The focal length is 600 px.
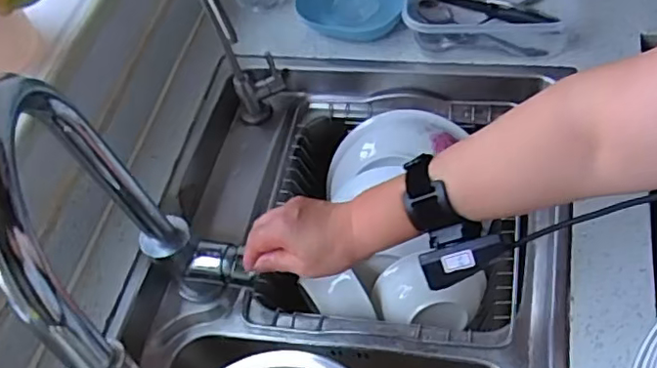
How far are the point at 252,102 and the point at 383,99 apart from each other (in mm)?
160

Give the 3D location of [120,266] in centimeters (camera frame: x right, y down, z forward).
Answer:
(-20.6, 8.6, 64.5)

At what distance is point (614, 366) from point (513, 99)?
0.351 m

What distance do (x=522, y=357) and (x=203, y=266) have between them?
0.321 meters

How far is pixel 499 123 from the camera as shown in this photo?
1.346ft

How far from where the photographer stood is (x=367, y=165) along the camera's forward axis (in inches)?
27.62

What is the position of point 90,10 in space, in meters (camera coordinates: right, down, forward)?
(-0.250, -0.186, 0.716)

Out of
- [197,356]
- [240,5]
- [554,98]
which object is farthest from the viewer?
[240,5]

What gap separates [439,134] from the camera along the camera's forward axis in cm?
70.5

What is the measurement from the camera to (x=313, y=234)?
0.486 metres

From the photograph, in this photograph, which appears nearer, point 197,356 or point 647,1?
point 197,356

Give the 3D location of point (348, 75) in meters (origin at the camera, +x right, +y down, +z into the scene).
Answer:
(0.028, -0.133, 0.755)

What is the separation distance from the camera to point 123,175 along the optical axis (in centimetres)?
51.0

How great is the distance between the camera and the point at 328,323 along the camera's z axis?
0.613 m

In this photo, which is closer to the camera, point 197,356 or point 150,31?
point 197,356

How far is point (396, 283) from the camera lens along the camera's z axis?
666mm

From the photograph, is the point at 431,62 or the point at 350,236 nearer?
the point at 350,236

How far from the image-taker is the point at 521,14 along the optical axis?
27.60 inches

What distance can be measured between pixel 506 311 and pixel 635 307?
127 mm

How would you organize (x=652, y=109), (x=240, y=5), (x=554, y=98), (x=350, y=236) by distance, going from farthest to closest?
(x=240, y=5) > (x=350, y=236) > (x=554, y=98) > (x=652, y=109)

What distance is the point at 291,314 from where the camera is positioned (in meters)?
0.632

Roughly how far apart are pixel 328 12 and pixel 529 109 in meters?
0.429

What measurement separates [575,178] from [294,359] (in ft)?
0.904
